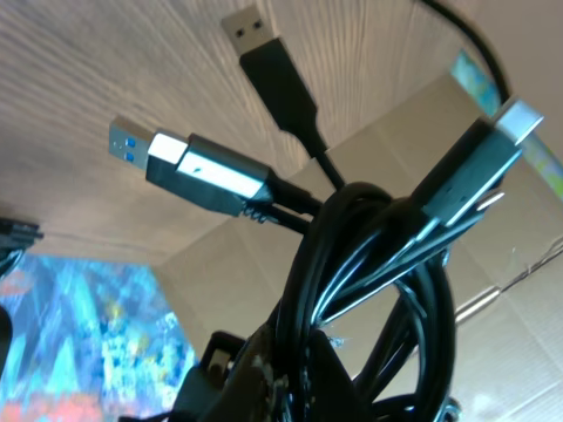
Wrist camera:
deeper of the surface at (x=4, y=45) and the surface at (x=360, y=270)	surface at (x=4, y=45)
depth reading for the surface at (x=107, y=54) (millimetres)	324
which farther the surface at (x=472, y=406) vs the surface at (x=65, y=308)	surface at (x=65, y=308)
the surface at (x=107, y=54) ↔ the surface at (x=466, y=260) distance (millimetres)	706
the surface at (x=501, y=215) distance to camera (millimetres)	750
